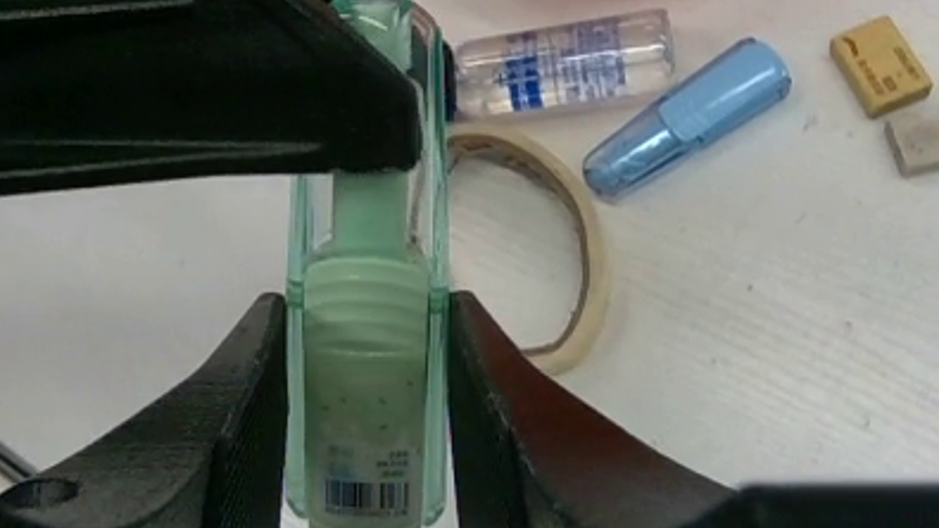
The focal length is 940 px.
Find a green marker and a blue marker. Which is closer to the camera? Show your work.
Green marker: at (367, 286), depth ~ 13.4 cm
Blue marker: at (747, 79), depth ~ 35.0 cm
Comparison: 13.4 < 35.0
Answer: green marker
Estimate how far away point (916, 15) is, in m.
0.351
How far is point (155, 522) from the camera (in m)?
0.065
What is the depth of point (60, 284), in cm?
44.5
